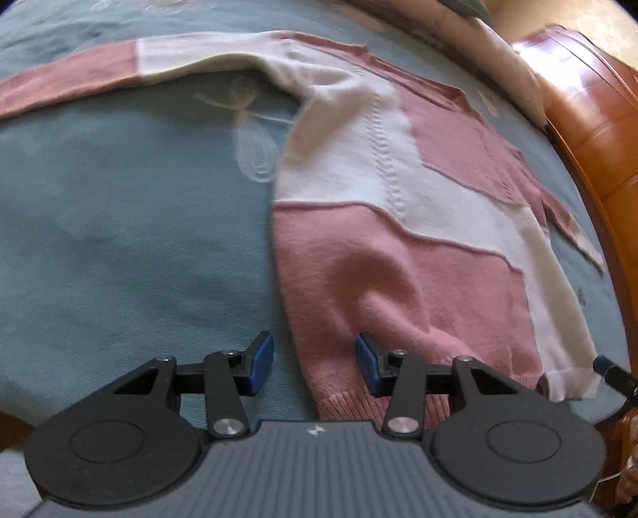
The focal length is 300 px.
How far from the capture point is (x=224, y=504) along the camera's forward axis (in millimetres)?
38

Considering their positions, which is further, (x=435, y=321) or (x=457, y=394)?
(x=435, y=321)

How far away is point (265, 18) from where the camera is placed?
0.340m

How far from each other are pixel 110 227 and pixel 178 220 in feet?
0.144

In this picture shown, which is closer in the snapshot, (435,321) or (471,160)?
(435,321)

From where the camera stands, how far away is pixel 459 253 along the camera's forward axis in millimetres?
238

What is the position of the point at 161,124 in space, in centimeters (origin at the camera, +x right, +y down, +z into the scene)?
(-11.6, -10.9, 18.4)

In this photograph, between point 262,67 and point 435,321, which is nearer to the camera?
point 435,321

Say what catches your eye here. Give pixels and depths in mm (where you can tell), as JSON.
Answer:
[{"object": "sweater", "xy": [398, 279], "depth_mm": 171}, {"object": "wooden bed board", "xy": [589, 119]}]

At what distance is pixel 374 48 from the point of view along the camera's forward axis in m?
0.430

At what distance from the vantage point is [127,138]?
169mm

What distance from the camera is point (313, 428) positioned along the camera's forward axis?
6.1 cm

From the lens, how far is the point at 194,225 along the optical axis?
164 mm

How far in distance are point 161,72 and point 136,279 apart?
0.608 ft

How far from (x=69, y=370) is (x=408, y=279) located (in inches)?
7.79

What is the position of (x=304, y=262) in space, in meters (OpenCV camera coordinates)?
(-0.006, -0.003, 0.167)

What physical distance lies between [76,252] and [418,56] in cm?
72.9

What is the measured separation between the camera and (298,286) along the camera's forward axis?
16.1 cm
